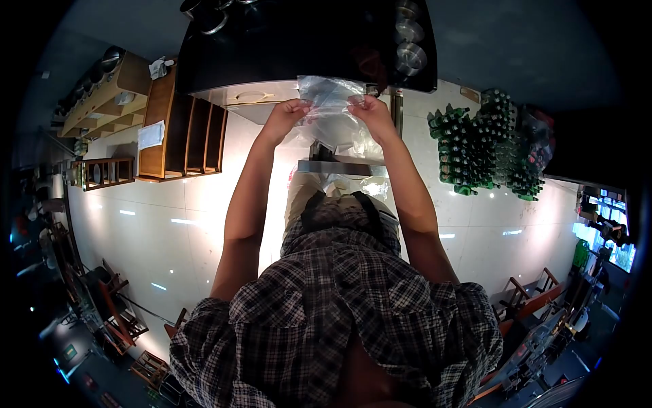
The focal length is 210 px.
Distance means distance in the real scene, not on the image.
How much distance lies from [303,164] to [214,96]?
1068 mm

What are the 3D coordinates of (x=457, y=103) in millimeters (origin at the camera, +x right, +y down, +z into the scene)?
(1094, -775, 1344)

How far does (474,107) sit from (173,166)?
2310 mm

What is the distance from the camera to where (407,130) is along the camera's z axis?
1412 mm

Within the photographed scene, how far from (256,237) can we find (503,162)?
1909 millimetres

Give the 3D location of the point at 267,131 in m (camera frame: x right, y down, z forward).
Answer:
(-0.116, -0.130, 0.390)

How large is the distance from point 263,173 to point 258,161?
0.084 feet

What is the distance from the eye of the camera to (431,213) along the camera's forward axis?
1.257ft

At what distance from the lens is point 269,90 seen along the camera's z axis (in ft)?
2.27

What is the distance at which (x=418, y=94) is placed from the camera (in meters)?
1.34

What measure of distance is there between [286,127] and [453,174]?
1.30 m

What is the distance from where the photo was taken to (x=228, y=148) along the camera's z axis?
140.3 cm

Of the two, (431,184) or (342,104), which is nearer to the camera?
(342,104)

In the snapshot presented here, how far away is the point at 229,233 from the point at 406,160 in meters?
0.37

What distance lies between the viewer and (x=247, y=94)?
705mm

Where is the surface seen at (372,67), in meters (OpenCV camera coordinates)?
(0.127, -0.348, 0.472)

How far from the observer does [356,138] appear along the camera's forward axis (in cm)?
75.7

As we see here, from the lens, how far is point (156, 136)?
2.520 ft

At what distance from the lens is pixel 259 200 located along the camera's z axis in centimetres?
38.6

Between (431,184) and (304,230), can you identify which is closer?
(304,230)
